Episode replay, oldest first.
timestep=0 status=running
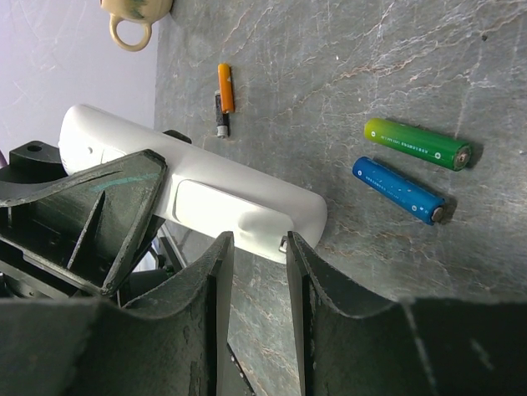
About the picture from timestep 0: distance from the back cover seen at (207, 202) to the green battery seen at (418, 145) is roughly 9.5 cm
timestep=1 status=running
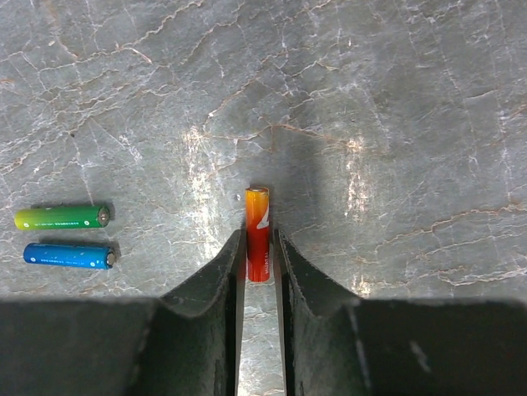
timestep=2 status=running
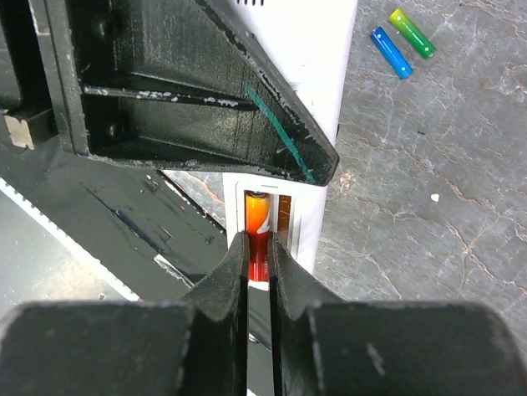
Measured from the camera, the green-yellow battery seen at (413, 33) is 24.0 cm away.
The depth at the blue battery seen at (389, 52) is 24.6 cm.
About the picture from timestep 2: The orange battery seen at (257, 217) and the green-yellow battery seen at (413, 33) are 20.0 cm apart.
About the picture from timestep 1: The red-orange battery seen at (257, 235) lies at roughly 14.4 cm from the camera.
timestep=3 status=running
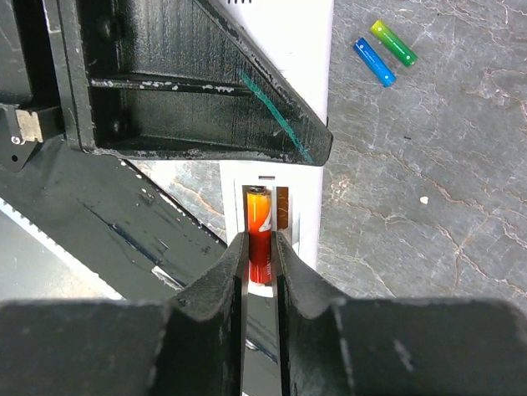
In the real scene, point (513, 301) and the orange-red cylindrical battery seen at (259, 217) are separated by 28.6 cm, point to point.
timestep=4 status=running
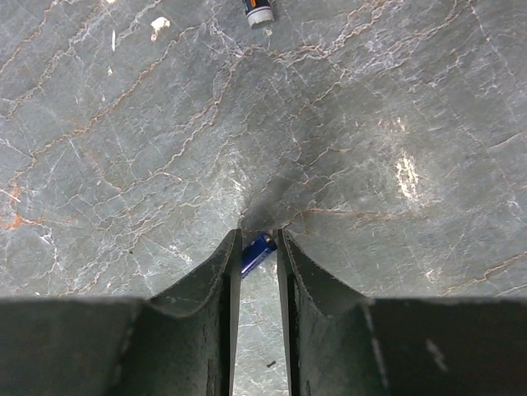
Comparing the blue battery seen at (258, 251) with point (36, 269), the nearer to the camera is the blue battery seen at (258, 251).
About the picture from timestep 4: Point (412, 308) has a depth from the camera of 3.4 cm.
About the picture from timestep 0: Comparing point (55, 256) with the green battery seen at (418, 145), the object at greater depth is point (55, 256).
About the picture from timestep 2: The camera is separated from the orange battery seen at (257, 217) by 14.0 cm.
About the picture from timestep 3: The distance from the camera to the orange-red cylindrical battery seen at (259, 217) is 14.0 cm.
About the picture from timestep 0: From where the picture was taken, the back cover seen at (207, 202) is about 15.8 cm away.
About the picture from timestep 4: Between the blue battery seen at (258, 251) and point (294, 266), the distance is 5.3 cm.
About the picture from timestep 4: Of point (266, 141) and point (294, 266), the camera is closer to point (294, 266).
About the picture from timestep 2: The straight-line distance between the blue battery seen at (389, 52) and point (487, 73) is 7.8 cm.
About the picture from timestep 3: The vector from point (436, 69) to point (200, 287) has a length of 26.4 cm.
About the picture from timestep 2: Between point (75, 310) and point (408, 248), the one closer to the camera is point (75, 310).
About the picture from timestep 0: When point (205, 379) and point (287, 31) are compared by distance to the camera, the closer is point (205, 379).
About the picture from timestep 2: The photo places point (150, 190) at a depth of 30.6 cm.
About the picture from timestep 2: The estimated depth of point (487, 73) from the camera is 24.9 cm.
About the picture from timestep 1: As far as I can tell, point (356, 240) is 14.9 cm from the camera.
